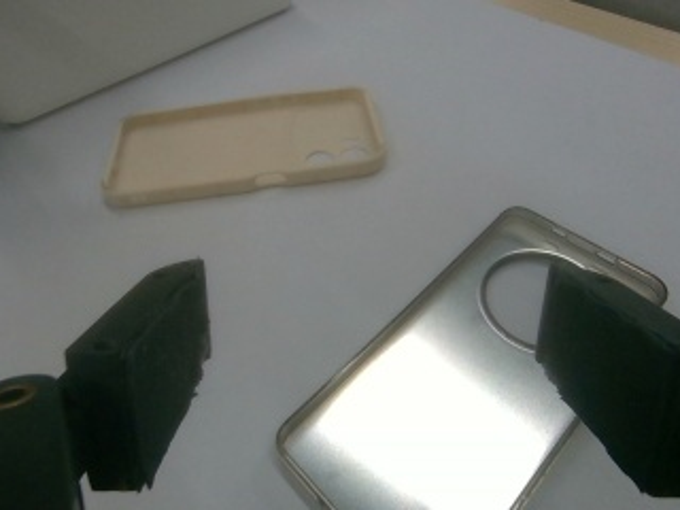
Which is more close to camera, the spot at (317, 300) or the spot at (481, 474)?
In the depth comparison of the spot at (317, 300) and the spot at (481, 474), the closer one is the spot at (481, 474).
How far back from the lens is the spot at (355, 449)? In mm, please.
Measured from the camera, the spot at (355, 449) is 177 mm away.
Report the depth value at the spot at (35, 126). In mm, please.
The camera is separated from the spot at (35, 126) by 319 mm.
